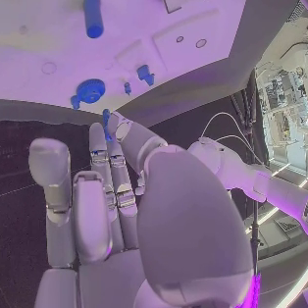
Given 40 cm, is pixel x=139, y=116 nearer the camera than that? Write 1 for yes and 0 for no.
0
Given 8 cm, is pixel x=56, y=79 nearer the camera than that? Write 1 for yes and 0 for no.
0
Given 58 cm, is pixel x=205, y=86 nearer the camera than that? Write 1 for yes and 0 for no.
1
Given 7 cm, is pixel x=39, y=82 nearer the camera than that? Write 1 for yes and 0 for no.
0
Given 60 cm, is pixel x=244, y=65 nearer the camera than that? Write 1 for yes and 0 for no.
1
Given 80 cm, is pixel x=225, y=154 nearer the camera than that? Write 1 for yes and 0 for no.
1
